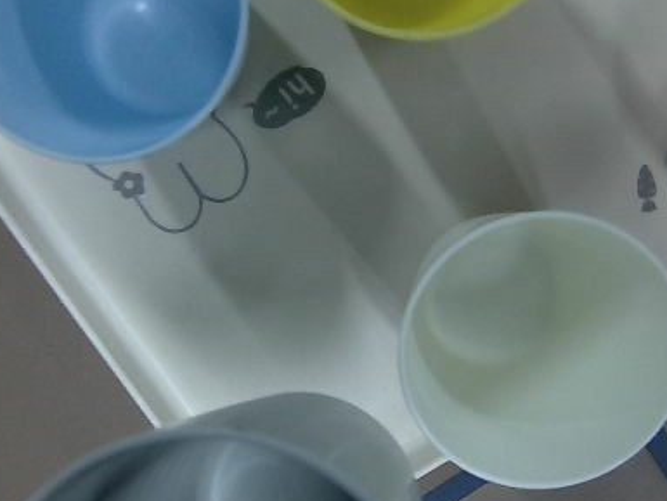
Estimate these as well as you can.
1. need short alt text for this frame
Top-down view of several plastic cups in different colours on a pale surface with cartoon prints.
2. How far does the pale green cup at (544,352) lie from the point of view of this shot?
Approx. 26.1 centimeters
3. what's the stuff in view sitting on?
It's mostly on a pale tray or tabletop with a raised edge and grey printed doodles.
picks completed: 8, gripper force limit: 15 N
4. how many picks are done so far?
8 picks have been completed.
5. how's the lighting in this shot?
Dim, with soft shadows
